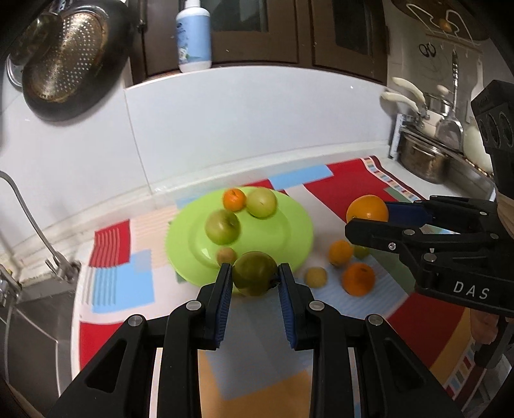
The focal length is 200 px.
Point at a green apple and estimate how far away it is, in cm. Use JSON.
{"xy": [222, 224], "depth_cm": 25.7}
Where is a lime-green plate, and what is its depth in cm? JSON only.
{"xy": [284, 235], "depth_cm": 28.6}
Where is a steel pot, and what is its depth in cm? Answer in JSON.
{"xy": [418, 159], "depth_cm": 42.3}
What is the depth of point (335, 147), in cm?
45.2
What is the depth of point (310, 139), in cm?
41.5
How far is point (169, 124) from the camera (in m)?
0.28
